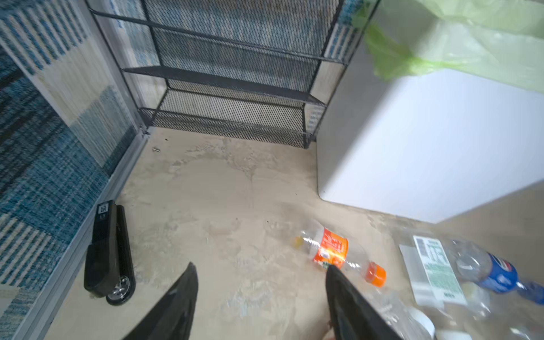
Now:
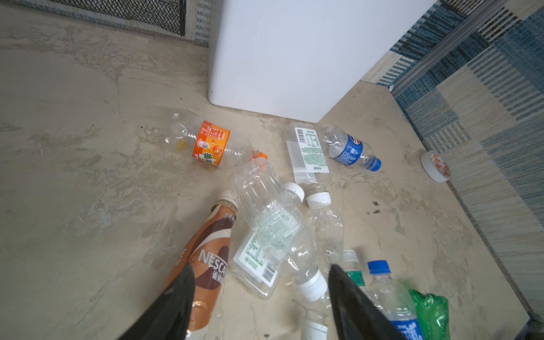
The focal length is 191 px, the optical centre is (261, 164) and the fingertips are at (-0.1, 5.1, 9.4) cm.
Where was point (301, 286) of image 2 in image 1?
out of view
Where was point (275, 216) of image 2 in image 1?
out of view
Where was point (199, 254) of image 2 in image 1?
out of view
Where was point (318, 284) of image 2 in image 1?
out of view
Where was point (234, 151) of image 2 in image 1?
[351, 262]
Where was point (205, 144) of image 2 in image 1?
[326, 254]
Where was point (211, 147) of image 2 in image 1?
[331, 257]
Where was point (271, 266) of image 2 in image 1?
out of view
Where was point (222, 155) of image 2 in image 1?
[340, 267]
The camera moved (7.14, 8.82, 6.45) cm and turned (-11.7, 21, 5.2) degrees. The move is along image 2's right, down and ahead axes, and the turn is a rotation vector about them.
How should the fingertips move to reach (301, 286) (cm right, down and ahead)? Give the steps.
In image 1: out of view, so can't triangulate
Estimated depth ≈ 21.6 cm
Right of the camera ≈ 4.6 cm
Down from the camera ≈ 13.0 cm
Offset = (right, down, depth) - fingertips = (4.6, 13.0, 21.6) - (-0.1, 5.1, 9.4) = (4.7, 7.9, 12.2) cm
Between the fingers? no
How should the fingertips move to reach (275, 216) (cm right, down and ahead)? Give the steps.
In image 1: out of view, so can't triangulate
Estimated depth ≈ 24.8 cm
Right of the camera ≈ 1.8 cm
Down from the camera ≈ 6.4 cm
Offset = (right, down, depth) - fingertips = (1.8, 6.4, 24.8) - (-0.1, 5.1, 9.4) = (1.9, 1.3, 15.4) cm
Between the fingers? no
